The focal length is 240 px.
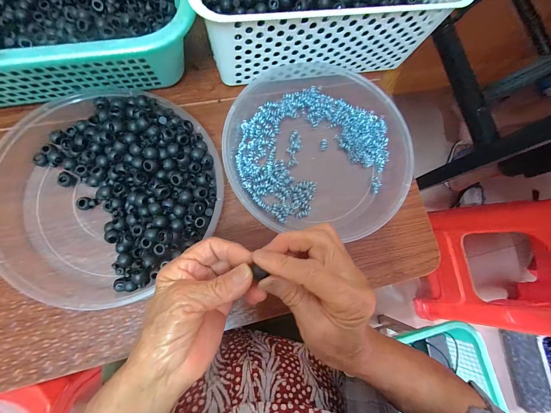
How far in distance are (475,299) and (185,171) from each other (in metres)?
0.816

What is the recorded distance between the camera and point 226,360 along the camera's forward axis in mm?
304

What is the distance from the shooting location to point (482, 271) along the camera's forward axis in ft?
3.888

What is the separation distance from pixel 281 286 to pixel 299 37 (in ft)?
0.865

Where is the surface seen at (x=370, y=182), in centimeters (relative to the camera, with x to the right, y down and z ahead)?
(12.8, -3.3, 33.0)

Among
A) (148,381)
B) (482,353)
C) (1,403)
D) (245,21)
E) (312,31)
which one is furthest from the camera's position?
(482,353)

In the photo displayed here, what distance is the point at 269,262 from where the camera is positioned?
184 mm

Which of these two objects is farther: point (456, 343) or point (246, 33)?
point (456, 343)

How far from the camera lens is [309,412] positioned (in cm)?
23.9

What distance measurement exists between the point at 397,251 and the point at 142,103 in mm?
359

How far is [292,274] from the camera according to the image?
0.176 m

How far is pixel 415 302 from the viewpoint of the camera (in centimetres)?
86.4

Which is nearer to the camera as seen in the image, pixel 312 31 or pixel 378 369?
pixel 378 369

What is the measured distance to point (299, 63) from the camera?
31.4 cm

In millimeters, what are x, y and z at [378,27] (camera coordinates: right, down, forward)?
(118, -205, 279)

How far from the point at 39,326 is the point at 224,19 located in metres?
0.368

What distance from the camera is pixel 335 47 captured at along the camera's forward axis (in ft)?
0.978

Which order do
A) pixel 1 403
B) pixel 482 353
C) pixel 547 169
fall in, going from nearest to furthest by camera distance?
pixel 1 403 → pixel 482 353 → pixel 547 169

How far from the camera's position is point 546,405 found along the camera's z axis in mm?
899

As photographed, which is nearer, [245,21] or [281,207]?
[245,21]

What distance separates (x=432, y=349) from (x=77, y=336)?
2.270 ft

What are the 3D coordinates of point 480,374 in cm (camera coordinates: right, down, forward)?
(47.0, 38.6, 55.9)

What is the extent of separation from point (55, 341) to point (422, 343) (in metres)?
0.702
